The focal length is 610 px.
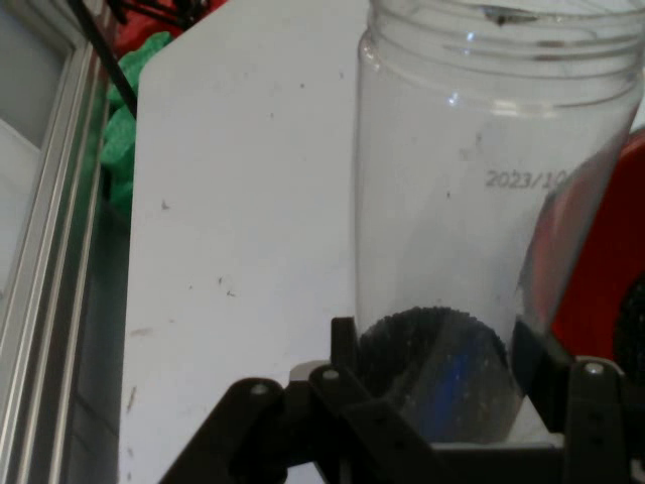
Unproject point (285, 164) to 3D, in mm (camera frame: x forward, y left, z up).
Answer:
(482, 29, 61)

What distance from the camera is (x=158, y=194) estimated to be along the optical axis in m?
0.56

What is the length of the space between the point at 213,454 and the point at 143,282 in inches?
15.87

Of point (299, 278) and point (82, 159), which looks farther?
point (82, 159)

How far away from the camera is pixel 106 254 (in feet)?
2.81

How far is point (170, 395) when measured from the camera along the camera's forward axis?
405mm

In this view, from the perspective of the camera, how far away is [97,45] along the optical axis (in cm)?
73.0

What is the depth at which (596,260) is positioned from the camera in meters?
0.26

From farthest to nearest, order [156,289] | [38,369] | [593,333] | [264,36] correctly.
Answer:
[264,36] → [38,369] → [156,289] → [593,333]

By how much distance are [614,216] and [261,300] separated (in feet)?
0.75

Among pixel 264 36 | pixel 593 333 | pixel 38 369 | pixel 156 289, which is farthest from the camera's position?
pixel 264 36

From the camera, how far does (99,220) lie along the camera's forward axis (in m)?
0.76

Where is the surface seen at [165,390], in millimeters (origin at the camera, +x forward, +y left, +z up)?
(410, 105, -100)

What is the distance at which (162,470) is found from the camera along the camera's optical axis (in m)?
0.37

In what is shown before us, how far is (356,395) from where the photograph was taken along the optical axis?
131 millimetres

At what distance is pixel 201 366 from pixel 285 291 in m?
0.07

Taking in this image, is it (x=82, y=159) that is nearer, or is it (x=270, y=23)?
(x=270, y=23)

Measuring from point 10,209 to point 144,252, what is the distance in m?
0.32

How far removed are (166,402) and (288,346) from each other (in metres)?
0.10

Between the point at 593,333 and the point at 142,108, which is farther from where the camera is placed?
the point at 142,108

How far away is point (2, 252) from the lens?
690 millimetres

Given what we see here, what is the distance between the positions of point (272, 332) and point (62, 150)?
536 millimetres

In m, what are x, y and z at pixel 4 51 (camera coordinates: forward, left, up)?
(0.887, 0.459, 0.274)
